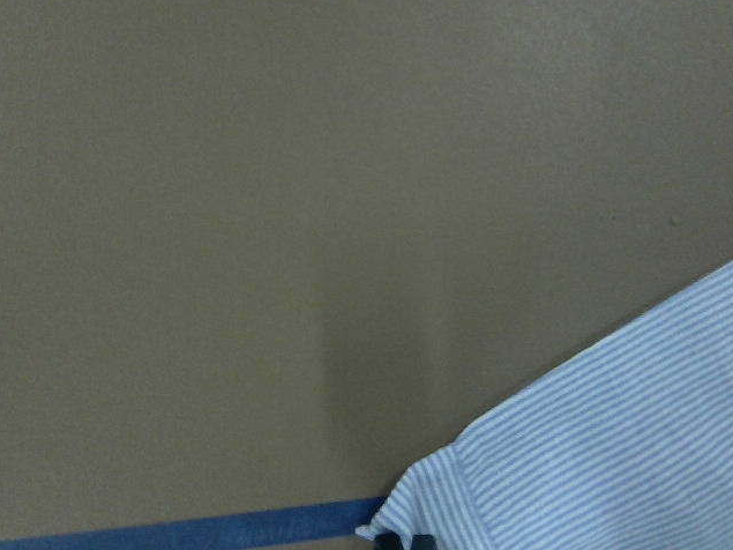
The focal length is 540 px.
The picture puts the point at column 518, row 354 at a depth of 16.3 cm.
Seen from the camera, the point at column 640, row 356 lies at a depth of 16.8 cm.
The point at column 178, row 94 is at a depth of 14.7 cm.
